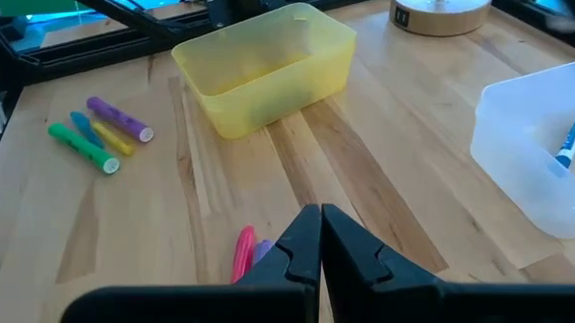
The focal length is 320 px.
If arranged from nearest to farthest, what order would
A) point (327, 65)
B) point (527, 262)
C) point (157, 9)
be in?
1. point (527, 262)
2. point (327, 65)
3. point (157, 9)

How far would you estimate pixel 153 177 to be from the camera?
33.1cm

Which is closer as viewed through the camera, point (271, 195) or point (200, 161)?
point (271, 195)

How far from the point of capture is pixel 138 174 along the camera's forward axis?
1.105 ft

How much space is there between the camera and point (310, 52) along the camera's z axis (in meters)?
0.41

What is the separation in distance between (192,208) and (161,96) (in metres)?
0.20

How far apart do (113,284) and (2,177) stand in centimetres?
21.7

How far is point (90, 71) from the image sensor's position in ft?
1.62

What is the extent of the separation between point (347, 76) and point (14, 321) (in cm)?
38.8

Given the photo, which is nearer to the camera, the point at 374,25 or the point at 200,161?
the point at 200,161

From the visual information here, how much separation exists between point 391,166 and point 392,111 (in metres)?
0.08

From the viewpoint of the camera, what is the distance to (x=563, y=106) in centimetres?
30.7

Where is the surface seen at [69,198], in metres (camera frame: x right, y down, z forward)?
(-0.223, 0.038, 0.326)

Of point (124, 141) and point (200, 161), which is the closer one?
point (200, 161)

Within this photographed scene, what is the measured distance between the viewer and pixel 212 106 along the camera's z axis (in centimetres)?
31.1

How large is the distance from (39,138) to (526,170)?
519 mm

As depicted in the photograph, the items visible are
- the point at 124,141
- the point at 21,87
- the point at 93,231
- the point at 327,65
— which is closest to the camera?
the point at 93,231

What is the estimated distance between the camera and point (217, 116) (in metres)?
0.32

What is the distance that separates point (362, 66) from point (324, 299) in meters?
0.31

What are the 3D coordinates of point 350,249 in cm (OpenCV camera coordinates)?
(1.4, 2.0, 7.1)

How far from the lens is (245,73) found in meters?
0.41

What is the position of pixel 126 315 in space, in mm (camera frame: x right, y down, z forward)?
(-18, 17, 35)

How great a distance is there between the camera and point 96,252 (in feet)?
0.92
